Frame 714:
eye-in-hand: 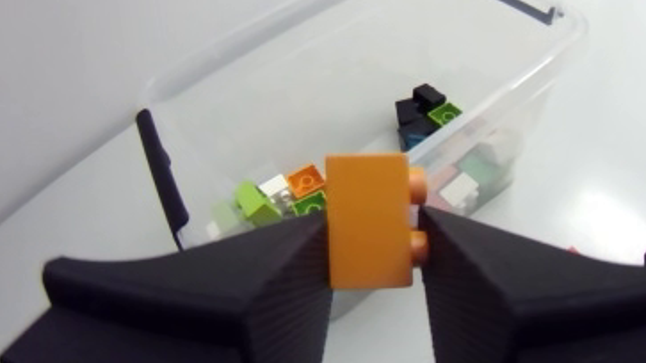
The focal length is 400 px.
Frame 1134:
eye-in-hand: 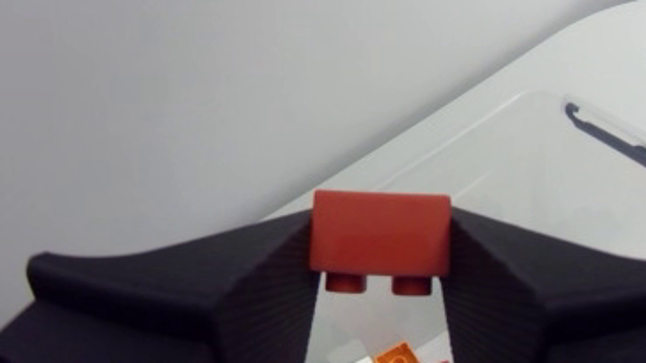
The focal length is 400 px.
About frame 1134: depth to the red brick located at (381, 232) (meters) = 0.090
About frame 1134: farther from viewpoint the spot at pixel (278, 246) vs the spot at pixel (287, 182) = spot at pixel (287, 182)
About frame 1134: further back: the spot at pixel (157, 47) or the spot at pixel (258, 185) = spot at pixel (258, 185)
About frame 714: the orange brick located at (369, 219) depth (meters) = 0.095
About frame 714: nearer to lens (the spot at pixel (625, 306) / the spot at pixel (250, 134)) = spot at pixel (625, 306)
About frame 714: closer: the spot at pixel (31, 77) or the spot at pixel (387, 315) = spot at pixel (387, 315)
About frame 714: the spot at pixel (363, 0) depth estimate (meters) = 0.319
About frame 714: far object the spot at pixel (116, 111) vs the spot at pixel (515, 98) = spot at pixel (116, 111)
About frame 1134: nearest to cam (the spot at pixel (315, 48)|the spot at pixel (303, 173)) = spot at pixel (315, 48)
